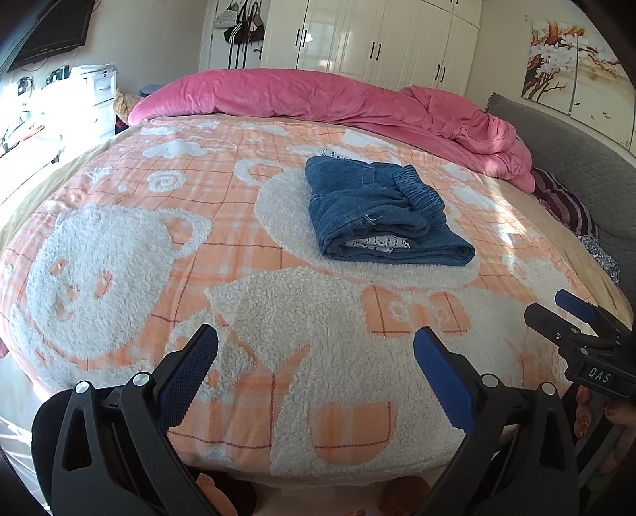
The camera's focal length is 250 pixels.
the point at (x=427, y=95) vs the point at (x=450, y=190) nearer - the point at (x=450, y=190)
the point at (x=202, y=101) vs the point at (x=385, y=359) depth delta - 49.5 centimeters
straight-line distance the point at (x=427, y=95) to the point at (x=220, y=101) - 85.8 centimeters
